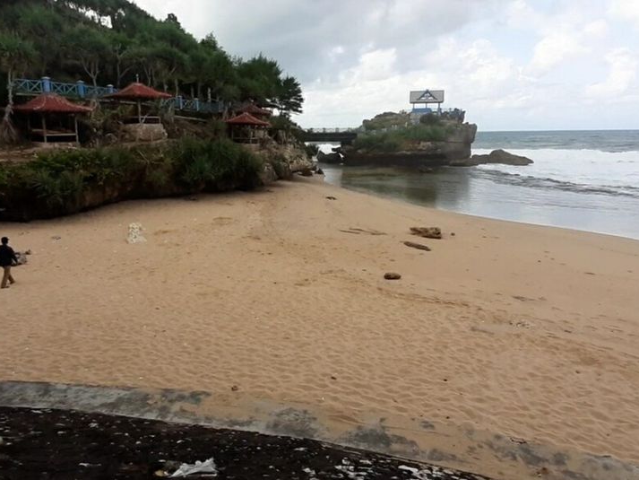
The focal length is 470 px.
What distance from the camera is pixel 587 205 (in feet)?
88.6

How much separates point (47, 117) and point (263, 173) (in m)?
11.0

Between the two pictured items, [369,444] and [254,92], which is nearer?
[369,444]

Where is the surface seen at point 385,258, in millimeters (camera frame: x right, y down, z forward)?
(1815, 523, 13448)

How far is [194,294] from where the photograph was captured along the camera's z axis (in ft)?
31.2

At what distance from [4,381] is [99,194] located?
14.2m

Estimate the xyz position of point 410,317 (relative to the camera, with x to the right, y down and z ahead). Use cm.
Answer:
(160, 139, 869)

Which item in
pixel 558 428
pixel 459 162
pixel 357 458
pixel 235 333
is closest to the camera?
pixel 357 458

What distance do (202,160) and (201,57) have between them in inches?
563

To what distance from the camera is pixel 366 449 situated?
4.49 metres

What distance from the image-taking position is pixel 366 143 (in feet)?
208

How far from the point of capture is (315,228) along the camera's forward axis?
1728 cm

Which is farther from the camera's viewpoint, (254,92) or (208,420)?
(254,92)

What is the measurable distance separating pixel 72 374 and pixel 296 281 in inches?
219

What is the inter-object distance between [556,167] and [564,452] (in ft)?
181

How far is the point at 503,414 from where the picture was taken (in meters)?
5.61

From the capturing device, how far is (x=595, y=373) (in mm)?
6854

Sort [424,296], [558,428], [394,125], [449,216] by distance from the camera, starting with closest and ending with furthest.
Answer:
[558,428]
[424,296]
[449,216]
[394,125]

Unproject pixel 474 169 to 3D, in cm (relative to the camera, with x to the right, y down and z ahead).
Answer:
(1705, -790, 5423)

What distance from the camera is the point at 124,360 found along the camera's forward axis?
6483 millimetres

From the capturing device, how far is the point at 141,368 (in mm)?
6276

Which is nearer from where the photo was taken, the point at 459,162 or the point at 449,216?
the point at 449,216

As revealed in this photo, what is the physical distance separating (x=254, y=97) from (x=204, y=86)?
4691mm
